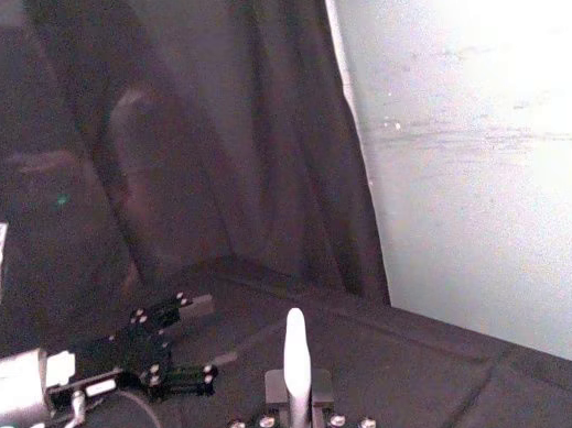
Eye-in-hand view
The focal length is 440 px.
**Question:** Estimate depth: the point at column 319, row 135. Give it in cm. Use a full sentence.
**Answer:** From the viewpoint of this photo, the point at column 319, row 135 is 86.6 cm away.

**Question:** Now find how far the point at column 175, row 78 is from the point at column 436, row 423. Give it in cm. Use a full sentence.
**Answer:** As the crow flies, the point at column 436, row 423 to the point at column 175, row 78 is 67.8 cm.

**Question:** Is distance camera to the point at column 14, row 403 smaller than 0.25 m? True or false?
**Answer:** False

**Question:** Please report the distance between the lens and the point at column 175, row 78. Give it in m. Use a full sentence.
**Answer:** The depth of the point at column 175, row 78 is 0.784 m.

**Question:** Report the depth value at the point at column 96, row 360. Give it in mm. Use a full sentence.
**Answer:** Along the camera's viewing axis, the point at column 96, row 360 is 353 mm out.

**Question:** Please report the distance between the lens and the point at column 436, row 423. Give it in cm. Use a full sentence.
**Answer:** The point at column 436, row 423 appears at a camera distance of 37.6 cm.

